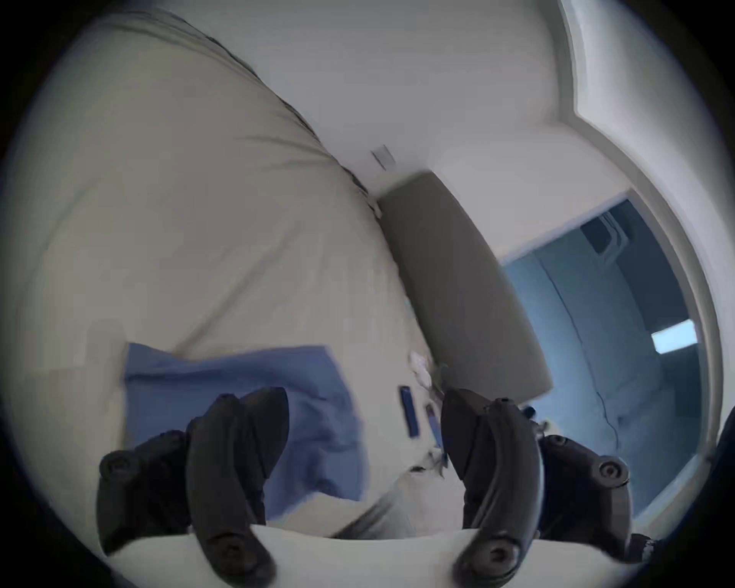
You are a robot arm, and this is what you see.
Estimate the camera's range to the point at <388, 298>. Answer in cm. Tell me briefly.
About 86.7 cm from the camera.
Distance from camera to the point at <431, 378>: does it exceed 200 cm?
No.
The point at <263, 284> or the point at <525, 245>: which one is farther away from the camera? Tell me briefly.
The point at <525, 245>, I'd say.
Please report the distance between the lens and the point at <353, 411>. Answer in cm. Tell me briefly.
It's roughly 34.7 cm from the lens.
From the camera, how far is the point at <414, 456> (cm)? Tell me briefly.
Roughly 46.5 cm from the viewpoint.
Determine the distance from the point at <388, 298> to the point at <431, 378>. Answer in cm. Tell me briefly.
About 37.9 cm.
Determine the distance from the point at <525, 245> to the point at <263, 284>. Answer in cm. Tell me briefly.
Just about 130.1 cm.
